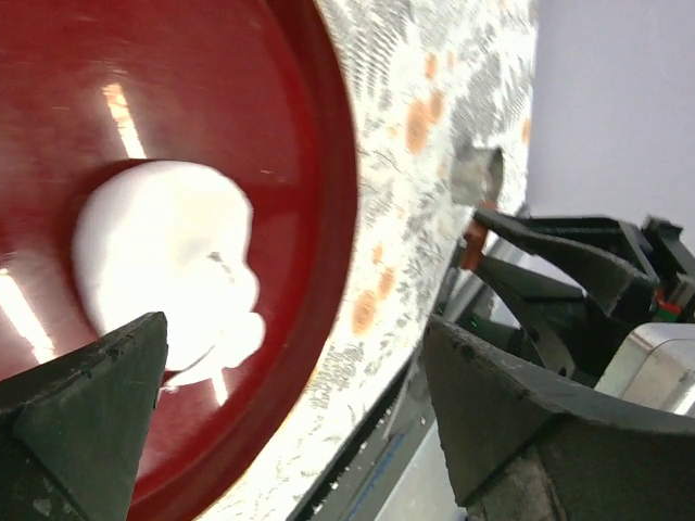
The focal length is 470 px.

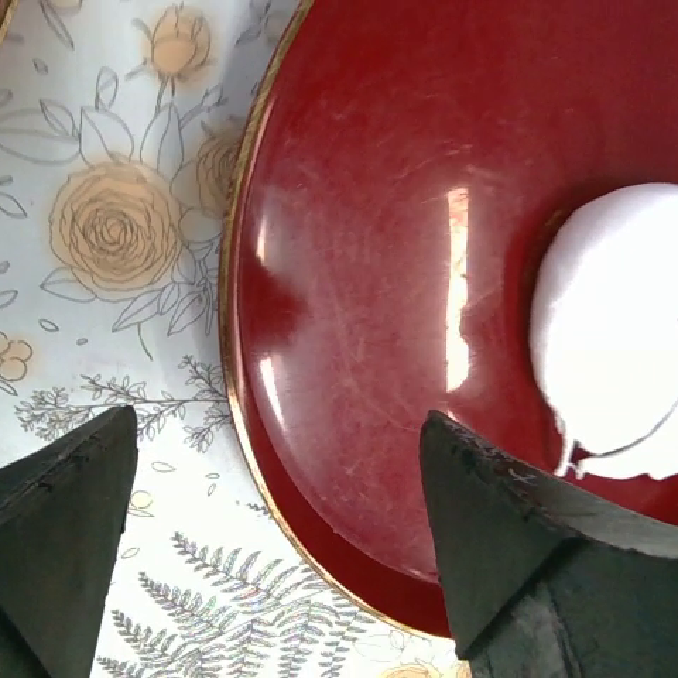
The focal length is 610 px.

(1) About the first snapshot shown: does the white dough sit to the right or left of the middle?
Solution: Left
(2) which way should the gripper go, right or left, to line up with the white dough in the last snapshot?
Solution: Right
